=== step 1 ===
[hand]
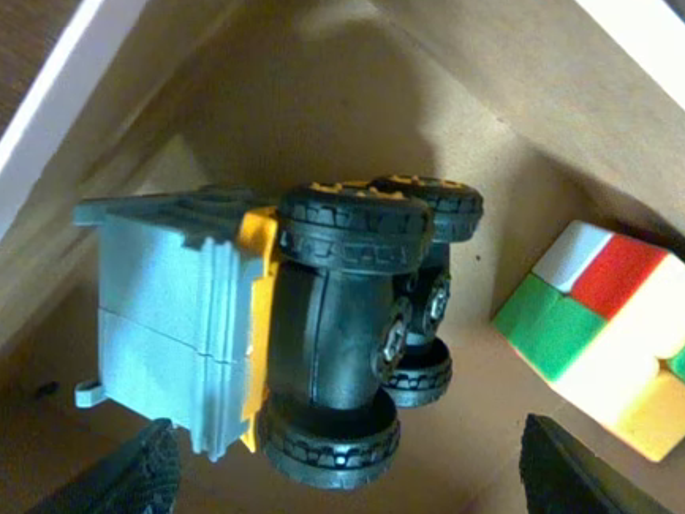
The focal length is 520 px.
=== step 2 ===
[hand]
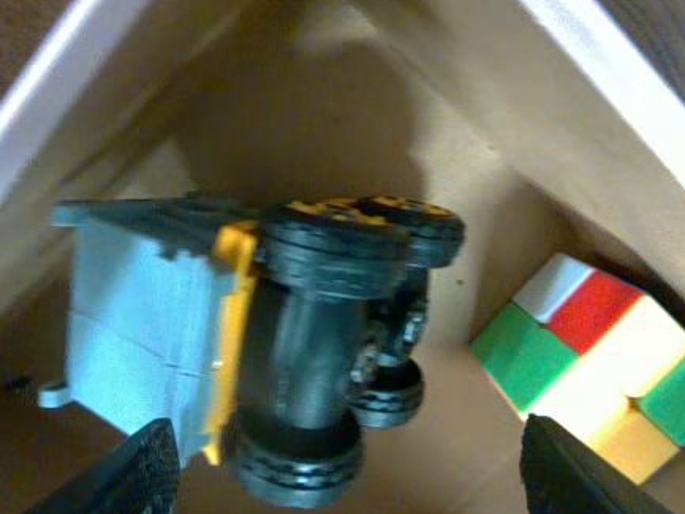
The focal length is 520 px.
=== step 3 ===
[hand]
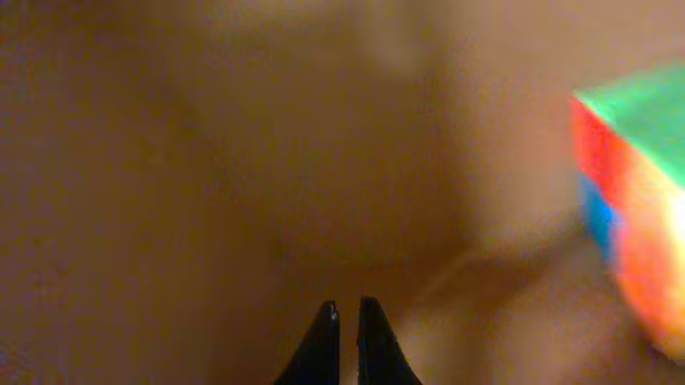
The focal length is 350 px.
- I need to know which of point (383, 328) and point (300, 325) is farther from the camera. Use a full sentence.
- In this photo, of point (383, 328) and point (300, 325), the more distant one is point (300, 325).
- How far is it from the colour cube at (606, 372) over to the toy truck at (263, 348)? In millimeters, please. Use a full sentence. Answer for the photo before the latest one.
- distance from the colour cube at (606, 372) to the toy truck at (263, 348) is roughly 101 mm
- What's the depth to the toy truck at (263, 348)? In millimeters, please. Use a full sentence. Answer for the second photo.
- The picture puts the toy truck at (263, 348) at a depth of 106 mm.
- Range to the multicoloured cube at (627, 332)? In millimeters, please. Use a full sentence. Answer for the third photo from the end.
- Relative to the camera, the multicoloured cube at (627, 332) sits at a depth of 145 mm.
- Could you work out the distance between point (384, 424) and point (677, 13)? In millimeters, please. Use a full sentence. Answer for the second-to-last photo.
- Measured in 3D, the distance from point (384, 424) to point (677, 13) is 166 mm.
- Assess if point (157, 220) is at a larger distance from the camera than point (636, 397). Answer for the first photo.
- Nope.
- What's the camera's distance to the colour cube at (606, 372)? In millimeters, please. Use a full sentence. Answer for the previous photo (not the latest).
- Seen from the camera, the colour cube at (606, 372) lies at a depth of 146 mm.
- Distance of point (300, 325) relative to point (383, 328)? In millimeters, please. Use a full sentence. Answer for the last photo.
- Between point (383, 328) and point (300, 325), the distance is 50 mm.
